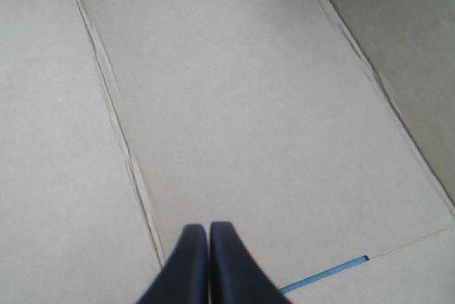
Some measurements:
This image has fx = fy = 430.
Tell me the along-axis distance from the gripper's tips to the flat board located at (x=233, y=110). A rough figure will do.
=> 0.19 metres
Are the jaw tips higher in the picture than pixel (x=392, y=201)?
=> No
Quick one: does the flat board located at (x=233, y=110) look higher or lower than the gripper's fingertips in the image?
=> Higher
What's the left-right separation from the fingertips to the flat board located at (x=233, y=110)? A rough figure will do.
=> Right: 0.02 metres
